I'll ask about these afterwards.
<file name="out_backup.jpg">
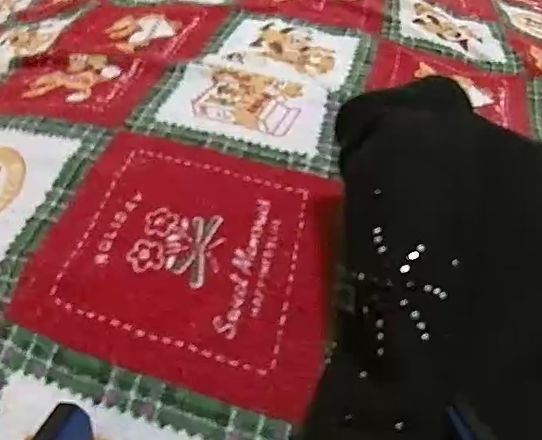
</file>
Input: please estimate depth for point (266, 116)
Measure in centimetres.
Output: 21.9
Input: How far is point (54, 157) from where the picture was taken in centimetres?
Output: 18.9
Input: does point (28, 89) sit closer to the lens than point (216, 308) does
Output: no
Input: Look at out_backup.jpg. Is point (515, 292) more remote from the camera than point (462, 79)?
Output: no
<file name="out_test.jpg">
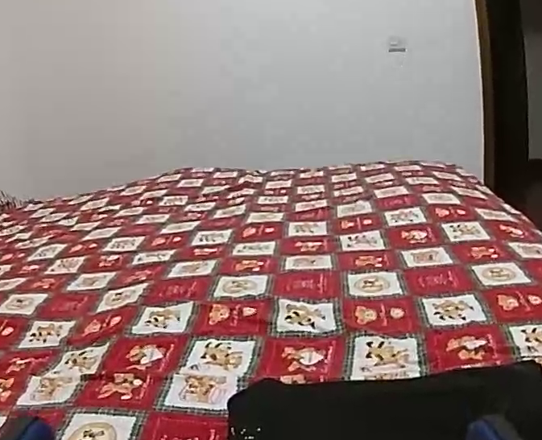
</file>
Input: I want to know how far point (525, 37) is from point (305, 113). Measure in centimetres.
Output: 264.4
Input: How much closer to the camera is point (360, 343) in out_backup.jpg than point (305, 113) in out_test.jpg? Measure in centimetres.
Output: 225.6
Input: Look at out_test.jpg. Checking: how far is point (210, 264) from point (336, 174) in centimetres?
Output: 77.5
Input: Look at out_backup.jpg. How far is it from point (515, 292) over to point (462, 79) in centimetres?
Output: 18.2
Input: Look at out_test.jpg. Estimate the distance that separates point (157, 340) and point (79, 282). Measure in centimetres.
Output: 33.6
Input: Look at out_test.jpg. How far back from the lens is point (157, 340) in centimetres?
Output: 60.0
